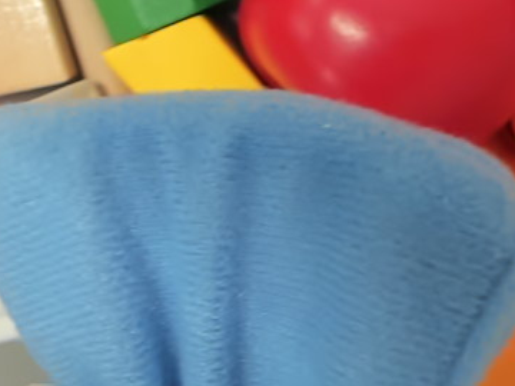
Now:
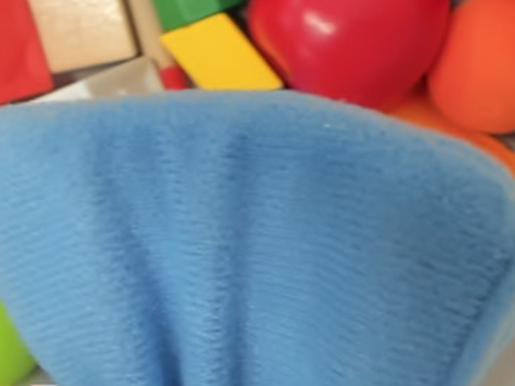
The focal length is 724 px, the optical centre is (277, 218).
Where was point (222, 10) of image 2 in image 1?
[200, 11]
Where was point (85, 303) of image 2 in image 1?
moved
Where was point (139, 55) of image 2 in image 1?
[77, 77]
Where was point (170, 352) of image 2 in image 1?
moved
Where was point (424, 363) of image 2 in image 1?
moved
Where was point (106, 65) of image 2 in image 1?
[26, 93]
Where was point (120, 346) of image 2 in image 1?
moved
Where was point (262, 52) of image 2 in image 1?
[261, 75]
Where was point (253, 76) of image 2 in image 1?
hidden
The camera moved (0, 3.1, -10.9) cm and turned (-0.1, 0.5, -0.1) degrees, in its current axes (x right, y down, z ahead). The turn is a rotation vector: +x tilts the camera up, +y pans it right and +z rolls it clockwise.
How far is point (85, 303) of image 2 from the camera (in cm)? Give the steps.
Match in image 1: it moved, so can't triangulate
Depth by eye ≈ 8.4 cm
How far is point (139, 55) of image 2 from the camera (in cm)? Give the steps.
Match in image 1: (77, 77)
Lens distortion: small
Corrected for the turn = (77, 77) rotated by (0.1, -0.5, 0.1) degrees = (70, 75)
Disparity in x = 70 - 139 = -69 px
Pixels from centre = 70 - 277 = -207 px
Depth = (focal length * move right - pixels from centre * move ahead) / disparity = (724 * 0 - (-207) * (-10.9)) / (-69) = (0 - 2256.3) / (-69) = -2256.3 / (-69) = 32.7 cm
